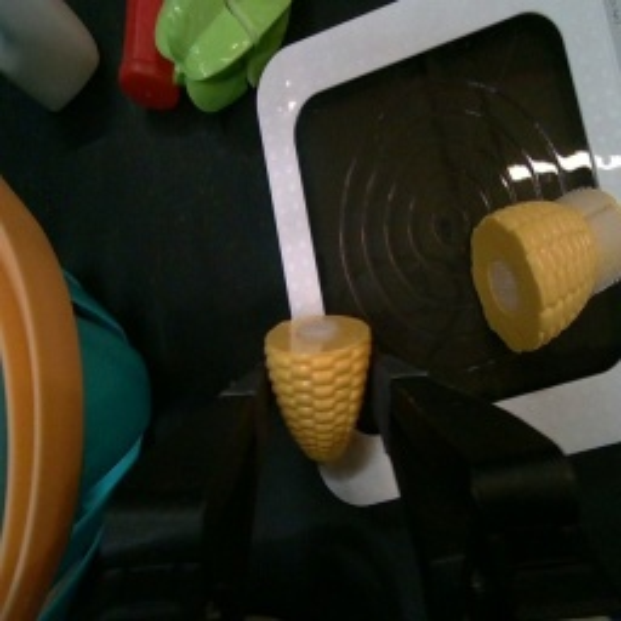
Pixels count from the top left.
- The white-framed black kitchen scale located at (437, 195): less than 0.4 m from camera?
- yes
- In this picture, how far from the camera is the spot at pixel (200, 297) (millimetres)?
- roughly 189 mm
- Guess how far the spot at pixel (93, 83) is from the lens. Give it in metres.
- roughly 0.203 m
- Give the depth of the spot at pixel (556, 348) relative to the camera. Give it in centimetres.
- roughly 16.2 cm
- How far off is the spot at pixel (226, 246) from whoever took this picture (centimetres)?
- roughly 18.8 cm
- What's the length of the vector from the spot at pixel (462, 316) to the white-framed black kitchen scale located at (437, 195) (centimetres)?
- roughly 4.3 cm
